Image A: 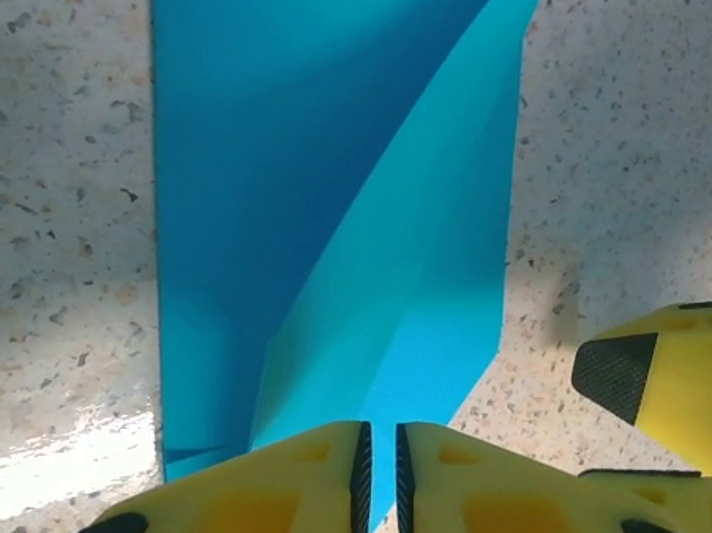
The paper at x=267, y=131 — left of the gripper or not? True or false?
True
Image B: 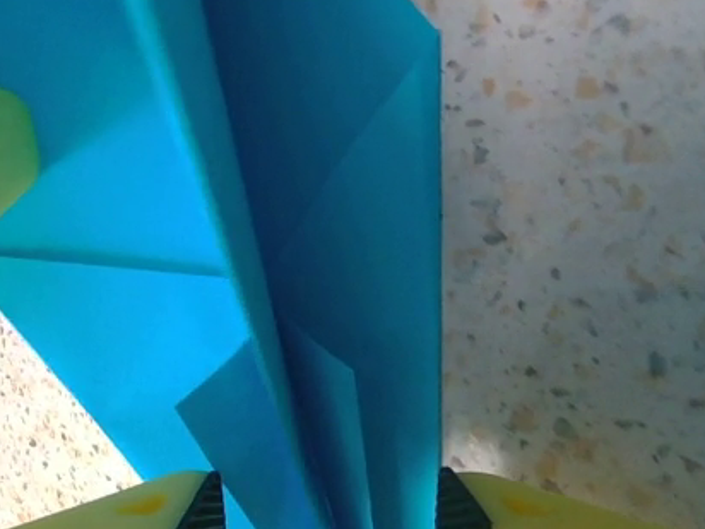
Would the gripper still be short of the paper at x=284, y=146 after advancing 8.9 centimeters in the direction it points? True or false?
False
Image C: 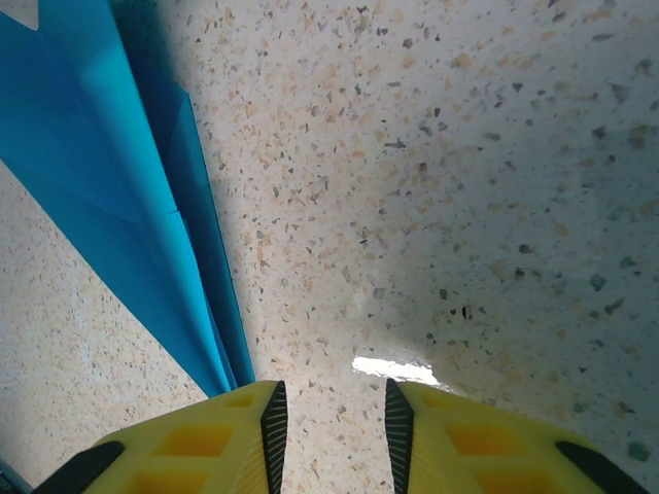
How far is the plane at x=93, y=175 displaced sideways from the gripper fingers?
Left 9.2 centimeters
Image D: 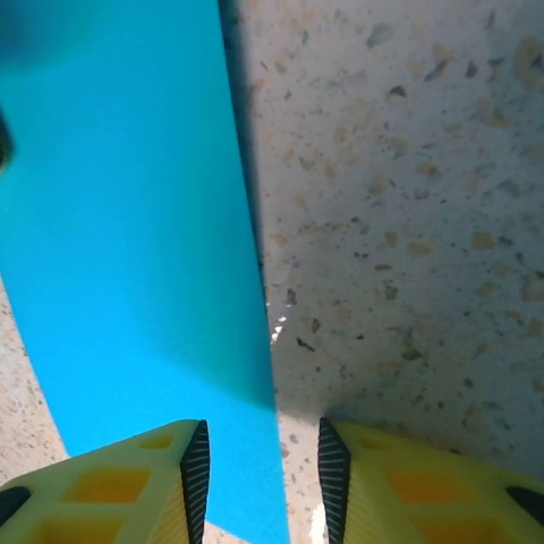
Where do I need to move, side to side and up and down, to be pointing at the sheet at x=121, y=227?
Left 3.4 centimeters and up 3.6 centimeters
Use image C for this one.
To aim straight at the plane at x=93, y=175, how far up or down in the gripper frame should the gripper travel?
Up 3.1 centimeters
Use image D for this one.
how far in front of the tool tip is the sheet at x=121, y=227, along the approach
About 3.3 centimeters
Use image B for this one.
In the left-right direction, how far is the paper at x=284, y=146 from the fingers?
Left 0.7 centimeters
